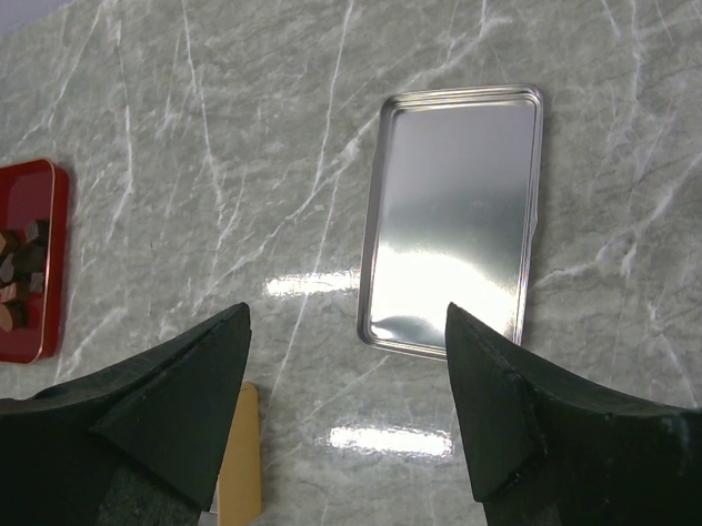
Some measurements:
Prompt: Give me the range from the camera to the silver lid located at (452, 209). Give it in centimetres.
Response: About 31.8 centimetres from the camera.

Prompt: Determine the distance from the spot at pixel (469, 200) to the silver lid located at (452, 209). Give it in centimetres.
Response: Somewhere around 1.3 centimetres.

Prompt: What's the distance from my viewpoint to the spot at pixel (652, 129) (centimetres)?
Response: It's about 26.8 centimetres away.

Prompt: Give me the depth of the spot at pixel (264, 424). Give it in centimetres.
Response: The spot at pixel (264, 424) sits about 37.2 centimetres away.

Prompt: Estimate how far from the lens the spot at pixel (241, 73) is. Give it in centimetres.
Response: That's 41.8 centimetres.

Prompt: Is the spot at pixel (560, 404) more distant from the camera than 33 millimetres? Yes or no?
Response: yes

